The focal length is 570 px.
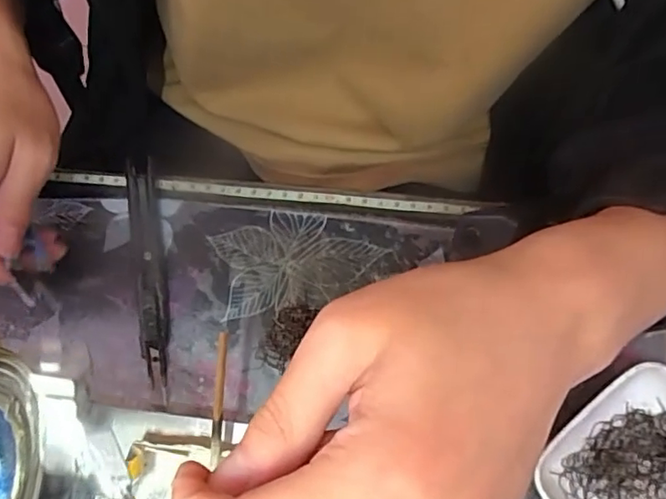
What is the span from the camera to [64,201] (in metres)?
0.356

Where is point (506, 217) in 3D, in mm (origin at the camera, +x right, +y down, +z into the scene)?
(74, -13, 256)

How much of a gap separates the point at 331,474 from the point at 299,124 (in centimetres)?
37.2

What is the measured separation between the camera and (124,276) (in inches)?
13.38

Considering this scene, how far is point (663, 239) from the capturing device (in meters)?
0.210

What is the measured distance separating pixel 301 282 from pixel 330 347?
0.181 meters

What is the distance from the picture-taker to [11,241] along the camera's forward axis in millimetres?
284

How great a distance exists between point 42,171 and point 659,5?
1.011 ft

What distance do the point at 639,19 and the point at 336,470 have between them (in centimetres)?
25.8

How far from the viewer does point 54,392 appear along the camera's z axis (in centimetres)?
19.9

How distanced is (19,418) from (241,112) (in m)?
0.329

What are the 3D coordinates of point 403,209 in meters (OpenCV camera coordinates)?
(0.042, -0.024, 0.362)

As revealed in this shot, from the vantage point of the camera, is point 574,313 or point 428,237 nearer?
point 574,313

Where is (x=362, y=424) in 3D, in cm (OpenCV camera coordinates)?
(0.7, 4.4, 14.2)

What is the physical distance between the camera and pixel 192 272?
1.131ft

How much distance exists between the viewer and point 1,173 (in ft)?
0.938

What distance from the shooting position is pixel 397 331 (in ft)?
0.520

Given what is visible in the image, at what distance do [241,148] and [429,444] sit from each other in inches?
15.54

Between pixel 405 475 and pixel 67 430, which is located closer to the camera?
pixel 405 475

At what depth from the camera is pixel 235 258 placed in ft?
1.139

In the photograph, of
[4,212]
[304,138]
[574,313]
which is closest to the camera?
[574,313]

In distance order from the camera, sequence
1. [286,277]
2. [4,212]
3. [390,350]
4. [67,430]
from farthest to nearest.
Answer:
[286,277]
[4,212]
[67,430]
[390,350]

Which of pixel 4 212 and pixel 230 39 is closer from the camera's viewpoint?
pixel 4 212
